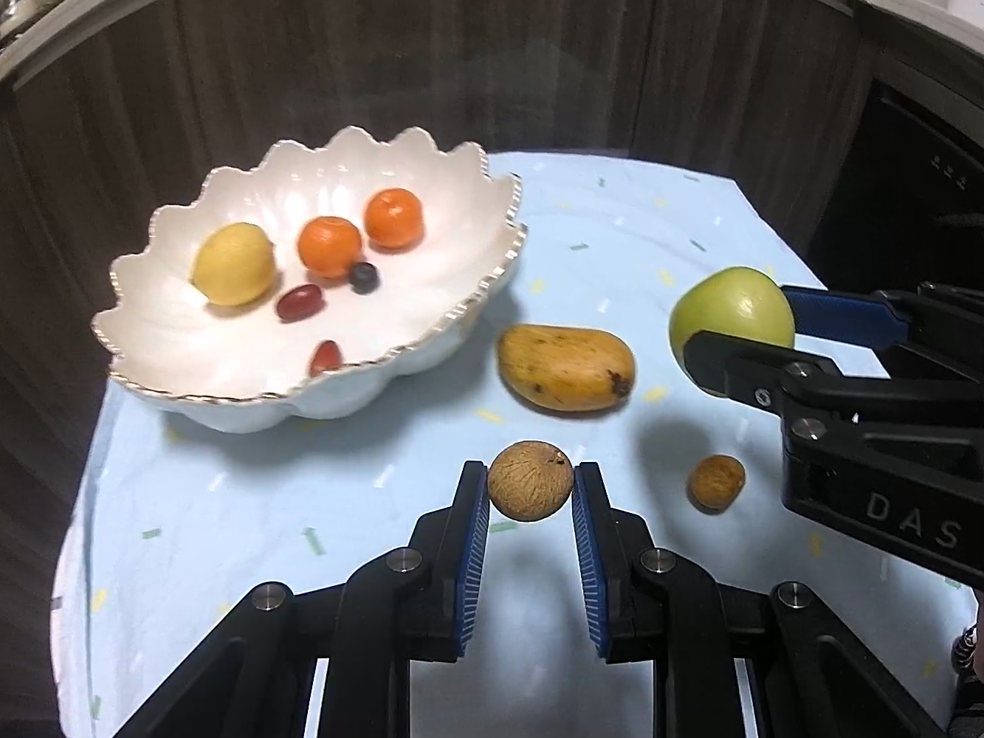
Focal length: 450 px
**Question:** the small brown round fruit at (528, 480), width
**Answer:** 22 mm

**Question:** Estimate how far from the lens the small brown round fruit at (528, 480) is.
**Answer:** Close to 110 mm.

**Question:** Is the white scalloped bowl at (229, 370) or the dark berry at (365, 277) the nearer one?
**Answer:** The white scalloped bowl, it seems.

